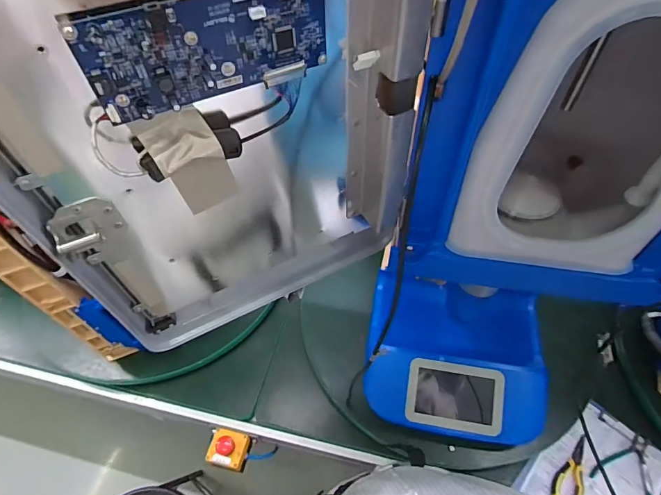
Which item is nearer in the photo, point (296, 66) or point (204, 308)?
point (296, 66)

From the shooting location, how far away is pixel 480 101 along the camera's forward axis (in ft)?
1.09

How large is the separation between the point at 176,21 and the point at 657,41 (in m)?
0.45

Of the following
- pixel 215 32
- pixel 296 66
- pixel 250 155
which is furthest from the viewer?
pixel 250 155

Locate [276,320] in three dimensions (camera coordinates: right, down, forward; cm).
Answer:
(-14.5, 19.8, 105.0)

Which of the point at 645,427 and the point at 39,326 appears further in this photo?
the point at 39,326

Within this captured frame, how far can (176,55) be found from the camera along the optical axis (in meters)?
0.27

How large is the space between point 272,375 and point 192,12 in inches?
32.46

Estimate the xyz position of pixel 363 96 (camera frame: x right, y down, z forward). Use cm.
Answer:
(3.2, -14.6, 37.6)

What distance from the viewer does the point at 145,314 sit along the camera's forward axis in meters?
0.47

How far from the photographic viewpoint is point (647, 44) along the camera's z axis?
39.9 cm

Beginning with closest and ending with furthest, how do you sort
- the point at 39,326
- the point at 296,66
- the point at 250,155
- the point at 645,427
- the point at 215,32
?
the point at 215,32 → the point at 296,66 → the point at 250,155 → the point at 645,427 → the point at 39,326

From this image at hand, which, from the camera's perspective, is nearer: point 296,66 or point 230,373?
point 296,66

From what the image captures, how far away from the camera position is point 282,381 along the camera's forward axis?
0.93m

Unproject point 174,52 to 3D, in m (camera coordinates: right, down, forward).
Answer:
(-0.106, -0.132, 0.266)

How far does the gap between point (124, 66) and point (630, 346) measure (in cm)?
114.0

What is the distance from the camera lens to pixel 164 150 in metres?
0.30

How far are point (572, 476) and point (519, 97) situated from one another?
2.728 feet

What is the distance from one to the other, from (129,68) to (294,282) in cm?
35.7

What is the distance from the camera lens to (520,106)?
0.34 metres

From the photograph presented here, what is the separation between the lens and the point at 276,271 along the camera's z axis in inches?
21.94

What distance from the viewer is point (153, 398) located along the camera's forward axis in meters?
0.93

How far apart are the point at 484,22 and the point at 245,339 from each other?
92.2 cm
